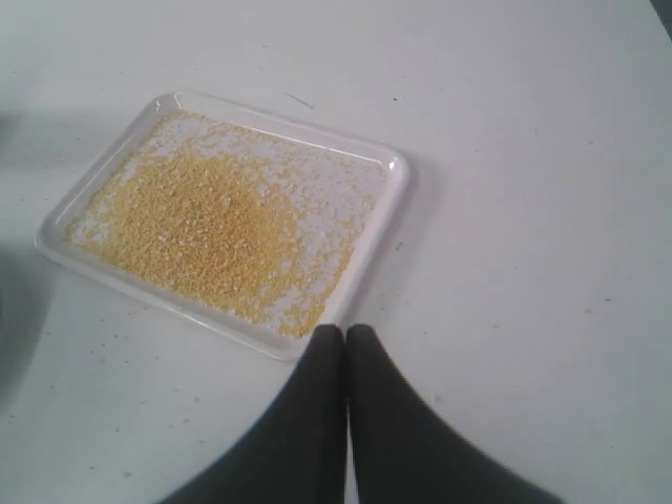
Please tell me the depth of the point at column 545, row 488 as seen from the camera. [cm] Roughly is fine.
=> 29
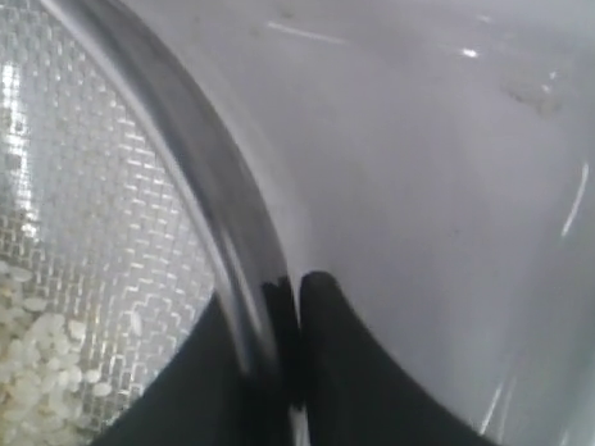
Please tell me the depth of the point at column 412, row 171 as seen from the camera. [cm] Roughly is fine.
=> 12
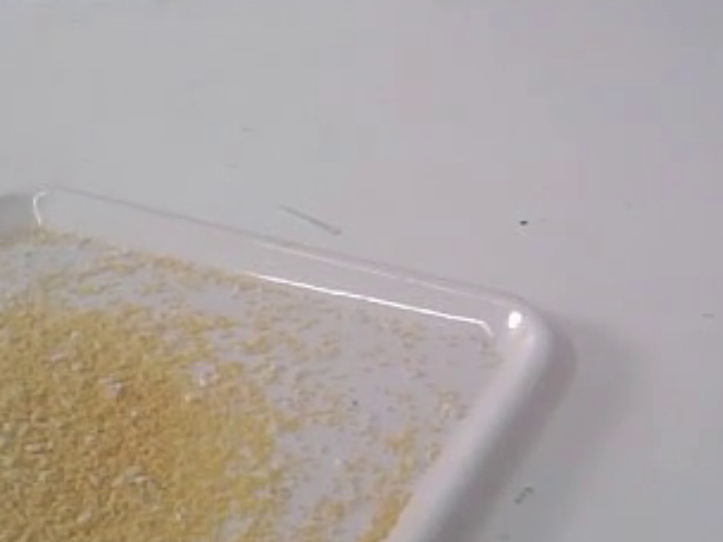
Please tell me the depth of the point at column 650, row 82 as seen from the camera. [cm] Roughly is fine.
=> 55
